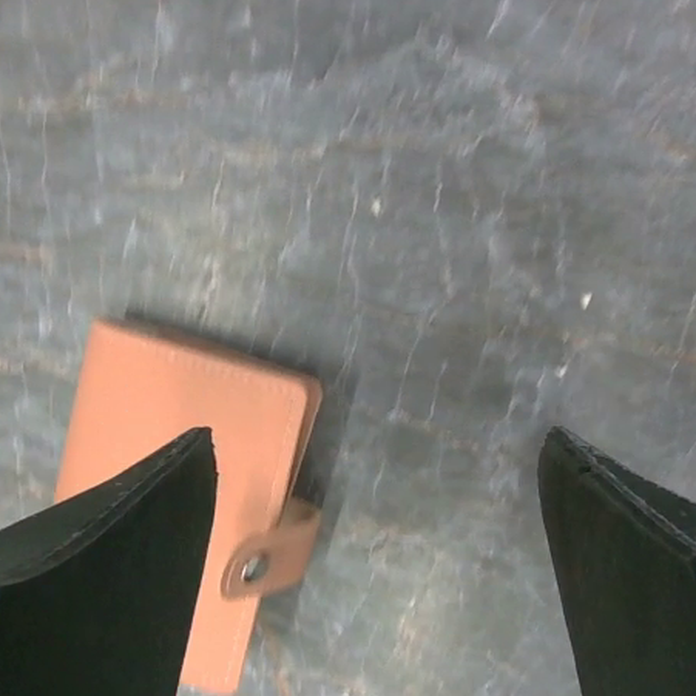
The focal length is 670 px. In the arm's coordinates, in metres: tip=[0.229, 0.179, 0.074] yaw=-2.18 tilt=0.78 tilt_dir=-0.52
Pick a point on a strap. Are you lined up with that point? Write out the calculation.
Strap: pixel (270, 556)
Where the gripper would land, going straight down: (396, 393)
Gap right in the image ≈ -0.037 m
Gap up in the image ≈ -0.047 m
Image right, in the arm's axes = (cos(yaw), sin(yaw)) = (cos(-2.18), sin(-2.18)) = (-0.572, -0.820)
Image up, in the arm's axes = (-sin(yaw), cos(yaw)) = (0.820, -0.572)
Move = gap right × image right + gap up × image up = -0.037 × (-0.572, -0.820) + (-0.047) × (0.820, -0.572) = (-0.017, 0.057) m
New position = tip + move = (0.229, 0.179) + (-0.017, 0.057) = (0.212, 0.236) m
Length of the move = √((-0.017)² + 0.057²) = 0.059 m
Lined up (within 0.02 m)? 0.059 ≥ 0.02, so no
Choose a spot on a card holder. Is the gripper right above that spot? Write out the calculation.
Card holder: pixel (167, 385)
Where the gripper would land, going straight down: (396, 393)
Gap right in the image ≈ -0.070 m
Gap up in the image ≈ 0.005 m
Image right, in the arm's axes = (cos(yaw), sin(yaw)) = (cos(-2.18), sin(-2.18)) = (-0.572, -0.820)
Image up, in the arm's axes = (-sin(yaw), cos(yaw)) = (0.820, -0.572)
Move = gap right × image right + gap up × image up = -0.070 × (-0.572, -0.820) + 0.005 × (0.820, -0.572) = (0.044, 0.055) m
New position = tip + move = (0.229, 0.179) + (0.044, 0.055) = (0.273, 0.234) m
Length of the move = √(0.044² + 0.055²) = 0.070 m
Lined up (within 0.02 m)? 0.070 ≥ 0.02, so no
